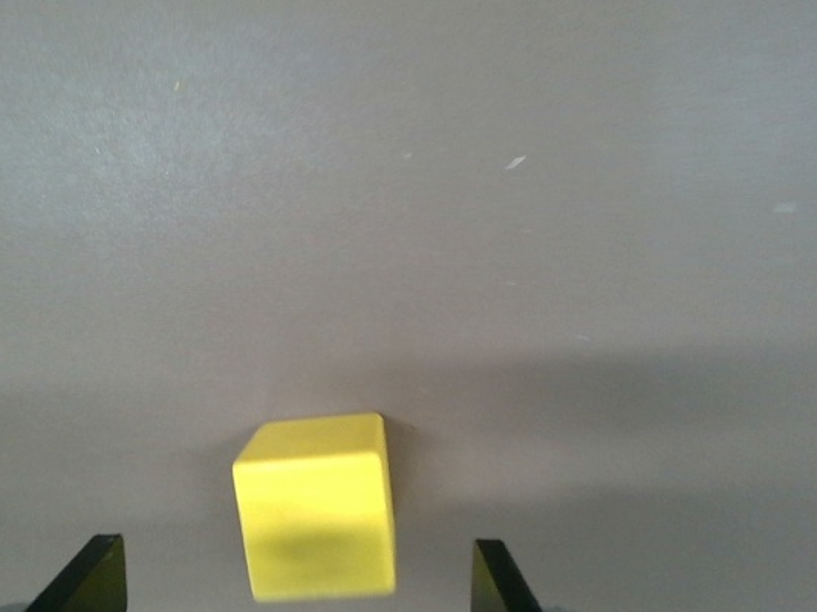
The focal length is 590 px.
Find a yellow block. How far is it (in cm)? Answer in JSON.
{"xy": [317, 505], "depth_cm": 19.1}
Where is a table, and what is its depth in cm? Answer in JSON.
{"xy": [340, 199], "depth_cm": 22.5}
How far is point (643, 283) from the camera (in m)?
0.220
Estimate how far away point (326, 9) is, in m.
0.215
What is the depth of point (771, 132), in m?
0.209
